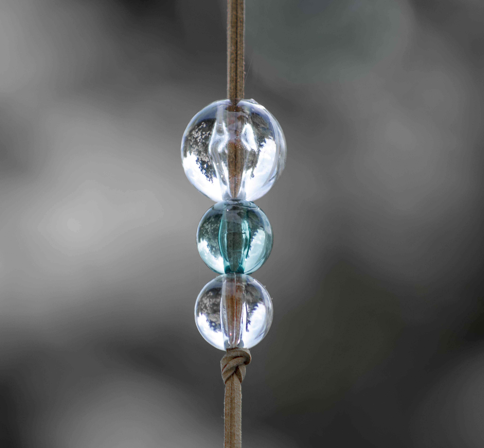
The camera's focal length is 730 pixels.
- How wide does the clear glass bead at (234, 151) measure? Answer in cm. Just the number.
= 1.8
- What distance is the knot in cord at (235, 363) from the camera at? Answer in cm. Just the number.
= 12.3
